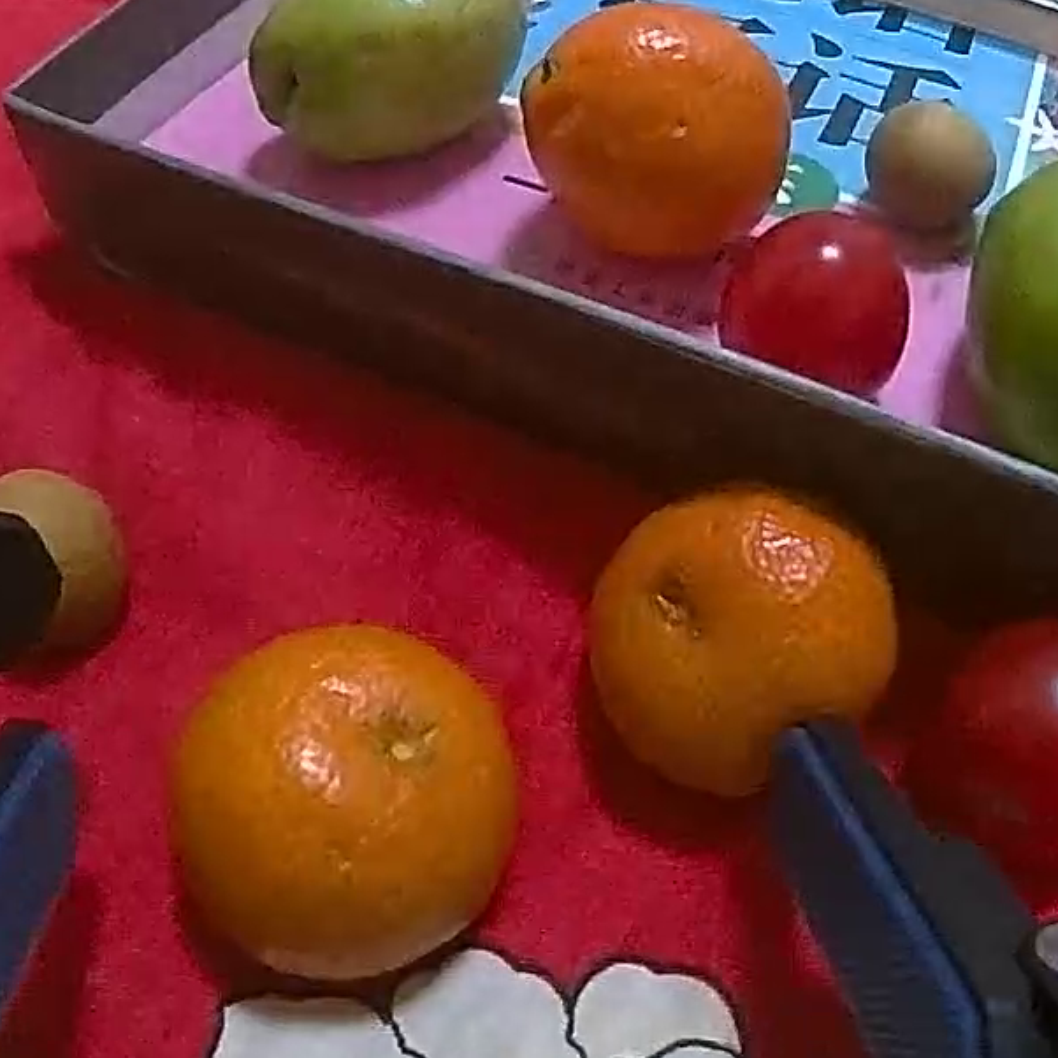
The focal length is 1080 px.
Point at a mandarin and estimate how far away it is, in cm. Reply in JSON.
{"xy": [343, 800], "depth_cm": 10.8}
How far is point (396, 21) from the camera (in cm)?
17.4
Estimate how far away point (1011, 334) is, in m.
0.13
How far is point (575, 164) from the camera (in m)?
0.16
